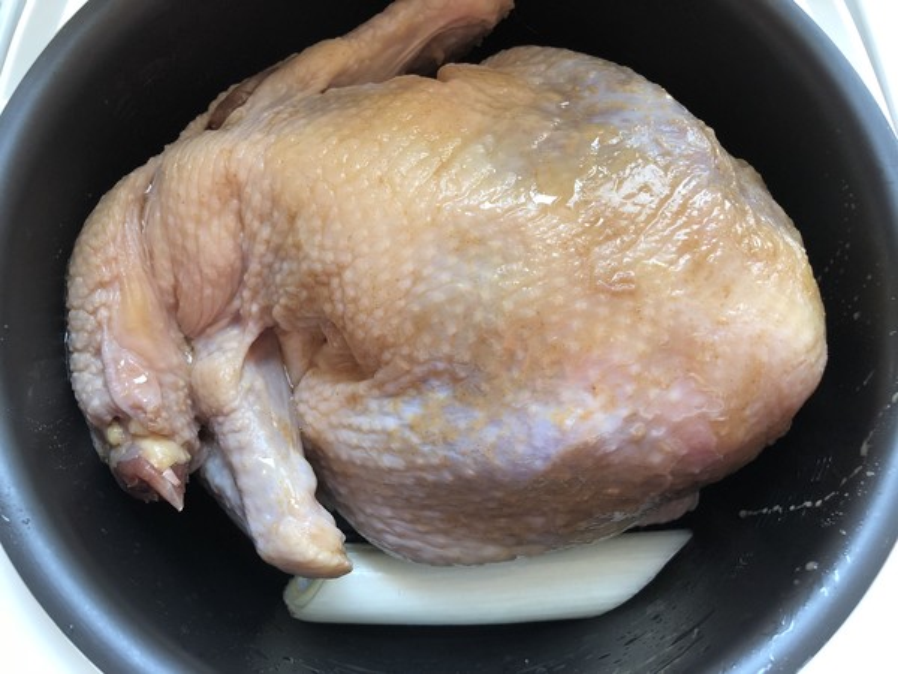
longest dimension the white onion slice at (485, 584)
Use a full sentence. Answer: From one end to the other, the white onion slice at (485, 584) is roughly 11.2 centimeters.
